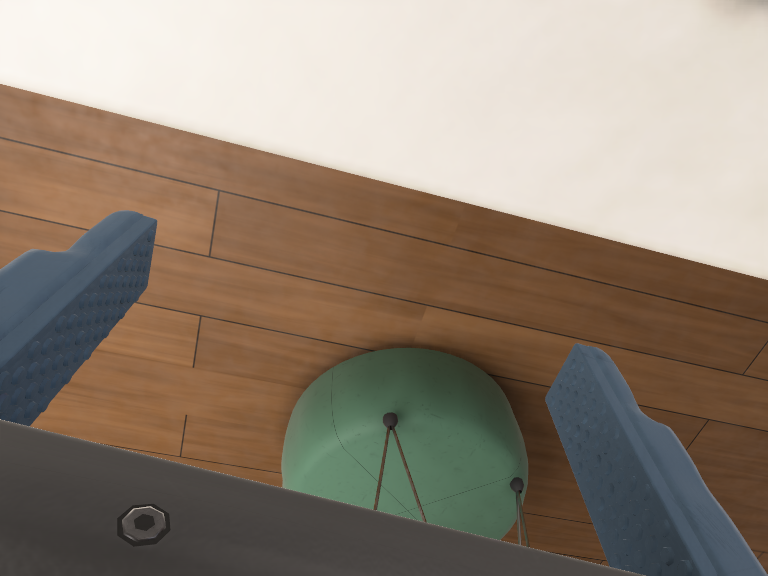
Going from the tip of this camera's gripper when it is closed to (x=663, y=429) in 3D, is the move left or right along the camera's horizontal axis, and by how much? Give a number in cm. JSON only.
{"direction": "right", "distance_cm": 6.6}

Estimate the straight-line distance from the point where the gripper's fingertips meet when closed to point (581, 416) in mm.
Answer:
59

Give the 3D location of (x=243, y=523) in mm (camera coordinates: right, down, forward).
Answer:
(-14, 24, 58)

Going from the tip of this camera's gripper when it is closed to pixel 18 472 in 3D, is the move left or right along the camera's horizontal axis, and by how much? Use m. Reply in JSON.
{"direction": "left", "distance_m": 0.030}

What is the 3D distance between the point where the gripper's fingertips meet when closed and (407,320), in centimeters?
106.3

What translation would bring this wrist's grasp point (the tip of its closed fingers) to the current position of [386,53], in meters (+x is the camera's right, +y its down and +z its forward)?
(0.006, -0.107, 0.095)

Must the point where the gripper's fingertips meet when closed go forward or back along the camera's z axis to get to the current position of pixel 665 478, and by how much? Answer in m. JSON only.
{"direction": "back", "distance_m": 0.041}

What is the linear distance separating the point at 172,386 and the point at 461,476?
653 millimetres

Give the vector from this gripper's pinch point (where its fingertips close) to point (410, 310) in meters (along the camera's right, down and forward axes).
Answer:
(0.060, 0.039, 1.047)

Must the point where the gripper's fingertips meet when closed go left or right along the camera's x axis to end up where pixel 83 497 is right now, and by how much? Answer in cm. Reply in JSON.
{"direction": "left", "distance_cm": 2.4}

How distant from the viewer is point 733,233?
29.7 centimetres

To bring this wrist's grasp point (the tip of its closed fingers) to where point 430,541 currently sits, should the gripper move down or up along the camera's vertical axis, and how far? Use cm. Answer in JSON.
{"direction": "down", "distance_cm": 2.1}

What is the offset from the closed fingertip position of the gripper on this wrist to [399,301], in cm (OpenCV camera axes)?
(3.7, 2.1, 103.5)

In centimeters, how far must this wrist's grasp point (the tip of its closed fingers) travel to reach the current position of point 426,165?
13.9

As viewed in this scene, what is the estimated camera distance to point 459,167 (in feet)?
0.90

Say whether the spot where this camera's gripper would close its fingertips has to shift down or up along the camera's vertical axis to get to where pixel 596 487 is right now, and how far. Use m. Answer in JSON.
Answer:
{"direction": "down", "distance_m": 0.036}

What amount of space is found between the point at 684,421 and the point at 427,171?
1369 mm

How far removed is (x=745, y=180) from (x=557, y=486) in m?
1.36

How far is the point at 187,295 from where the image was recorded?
1.16 meters

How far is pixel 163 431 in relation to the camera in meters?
1.35
